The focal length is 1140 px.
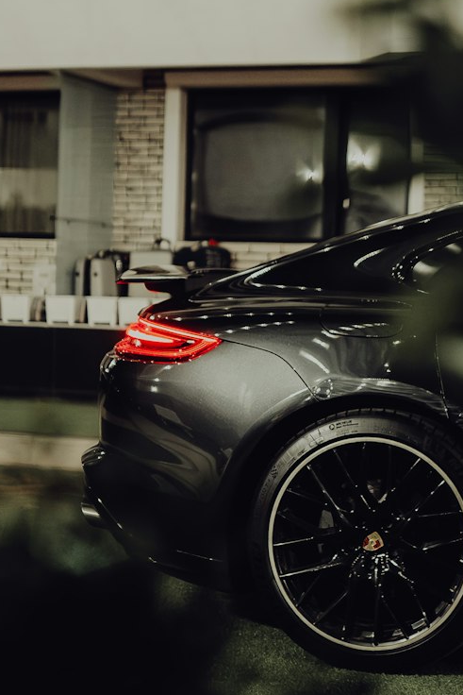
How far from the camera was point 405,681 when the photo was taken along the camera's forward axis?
3231 mm

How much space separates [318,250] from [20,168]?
358 inches

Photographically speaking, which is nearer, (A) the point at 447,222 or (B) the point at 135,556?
(B) the point at 135,556

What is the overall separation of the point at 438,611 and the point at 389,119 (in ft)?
9.52

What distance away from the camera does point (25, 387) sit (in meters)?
10.4

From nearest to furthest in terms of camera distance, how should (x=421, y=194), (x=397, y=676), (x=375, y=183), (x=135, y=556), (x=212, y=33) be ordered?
(x=375, y=183) < (x=421, y=194) < (x=135, y=556) < (x=397, y=676) < (x=212, y=33)

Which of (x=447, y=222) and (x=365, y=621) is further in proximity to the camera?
(x=365, y=621)

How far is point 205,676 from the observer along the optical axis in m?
0.87

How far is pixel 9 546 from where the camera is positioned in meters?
0.86

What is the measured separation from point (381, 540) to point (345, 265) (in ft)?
3.03

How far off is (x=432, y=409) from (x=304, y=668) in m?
2.28

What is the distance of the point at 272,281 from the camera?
12.7 ft

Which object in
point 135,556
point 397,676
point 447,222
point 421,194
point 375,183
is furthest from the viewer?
point 397,676

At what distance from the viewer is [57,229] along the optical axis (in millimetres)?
11241

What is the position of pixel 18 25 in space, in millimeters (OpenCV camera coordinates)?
(-2052, -3112, 11098)

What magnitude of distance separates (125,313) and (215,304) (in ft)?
22.0

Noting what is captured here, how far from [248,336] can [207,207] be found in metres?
8.30

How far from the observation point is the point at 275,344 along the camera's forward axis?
11.8 feet

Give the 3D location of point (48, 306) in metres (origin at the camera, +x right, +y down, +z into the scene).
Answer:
(-1.67, -0.38, 10.59)

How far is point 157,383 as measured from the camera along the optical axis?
3.72 m

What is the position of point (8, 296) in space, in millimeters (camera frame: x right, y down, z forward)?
(-2099, -488, 10910)

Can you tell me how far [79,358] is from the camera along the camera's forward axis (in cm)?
1039

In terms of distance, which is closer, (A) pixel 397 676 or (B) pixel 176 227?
(A) pixel 397 676
